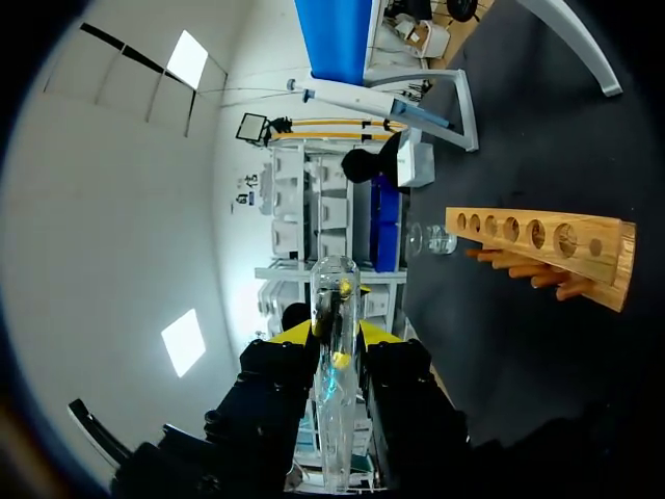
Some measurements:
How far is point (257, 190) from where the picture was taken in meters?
2.4 m.
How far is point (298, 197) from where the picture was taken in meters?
1.8 m.
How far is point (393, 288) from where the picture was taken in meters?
1.9 m.
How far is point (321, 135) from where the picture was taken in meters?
1.6 m.
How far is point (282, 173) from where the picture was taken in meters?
1.8 m.
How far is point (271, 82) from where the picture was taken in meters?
2.1 m.
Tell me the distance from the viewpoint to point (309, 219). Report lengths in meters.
2.2 m.
